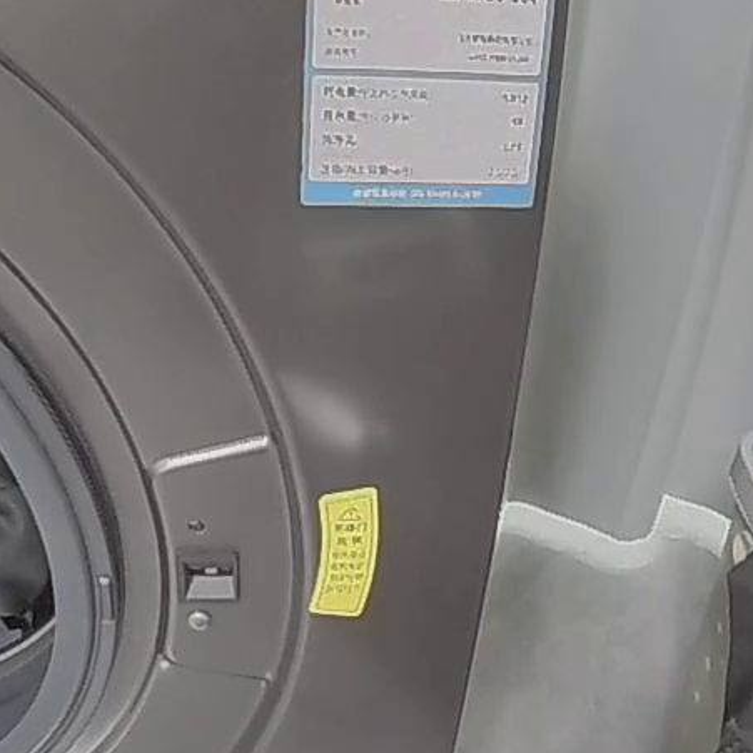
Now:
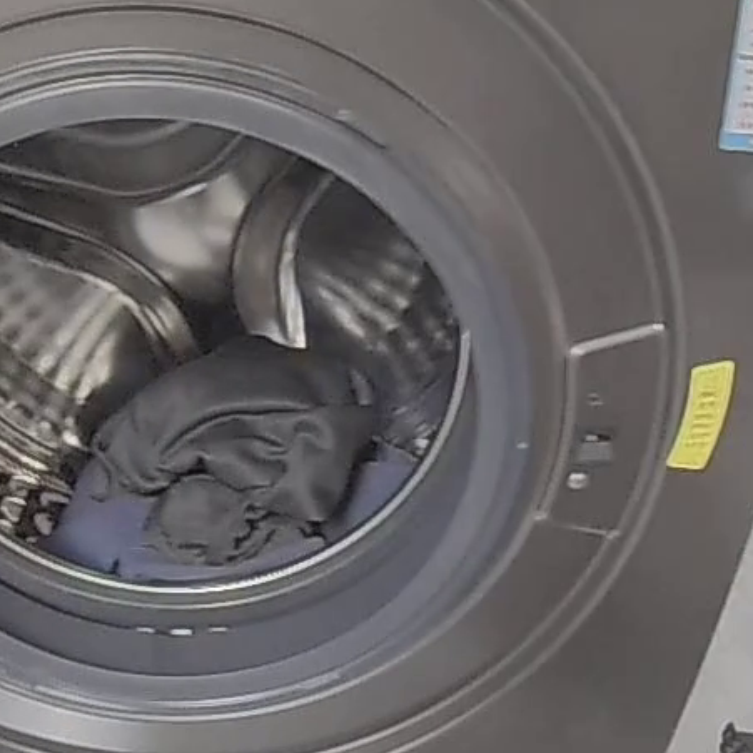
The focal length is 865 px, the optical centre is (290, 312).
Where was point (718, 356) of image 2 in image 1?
[351, 481]
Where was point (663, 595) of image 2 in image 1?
[353, 750]
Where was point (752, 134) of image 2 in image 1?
[350, 181]
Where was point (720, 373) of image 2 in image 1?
[358, 501]
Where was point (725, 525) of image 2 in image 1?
[420, 677]
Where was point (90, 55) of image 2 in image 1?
out of view
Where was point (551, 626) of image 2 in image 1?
out of view
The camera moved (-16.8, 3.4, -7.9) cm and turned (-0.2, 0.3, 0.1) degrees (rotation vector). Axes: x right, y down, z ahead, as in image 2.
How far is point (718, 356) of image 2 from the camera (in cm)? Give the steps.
Match in image 1: (351, 481)
Lens distortion: too large to triangulate
Depth ≈ 35.8 cm
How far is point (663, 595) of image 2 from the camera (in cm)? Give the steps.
Match in image 1: (353, 750)
Lens distortion: too large to triangulate
Depth ≈ 41.5 cm
